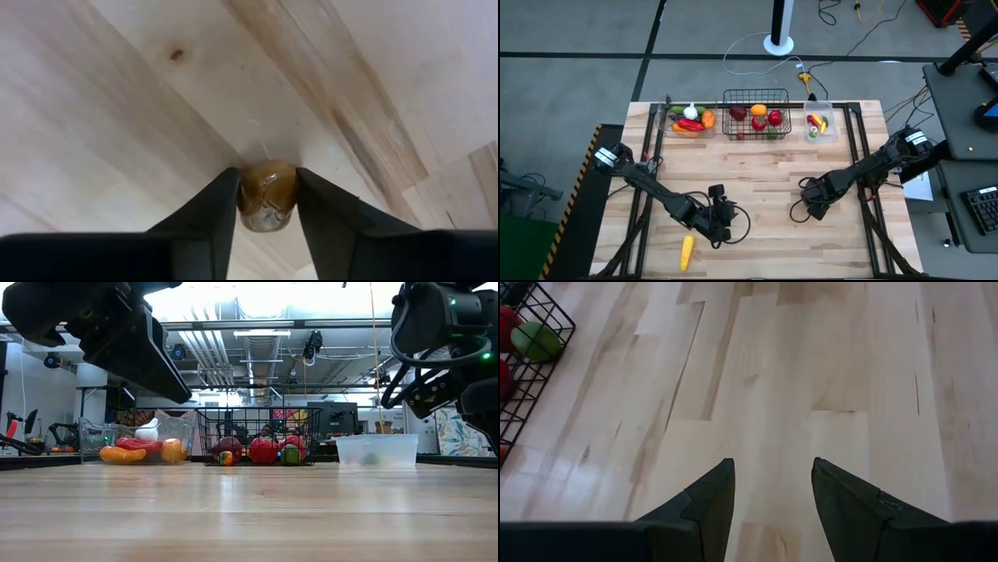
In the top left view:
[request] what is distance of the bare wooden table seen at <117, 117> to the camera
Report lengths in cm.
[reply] 9.5 cm
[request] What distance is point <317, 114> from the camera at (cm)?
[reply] 9.7 cm
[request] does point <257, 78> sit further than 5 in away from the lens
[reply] no
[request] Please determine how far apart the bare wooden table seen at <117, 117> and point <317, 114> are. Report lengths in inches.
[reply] 3.0 in
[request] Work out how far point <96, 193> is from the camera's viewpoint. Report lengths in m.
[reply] 0.110 m
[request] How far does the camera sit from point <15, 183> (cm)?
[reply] 10.6 cm
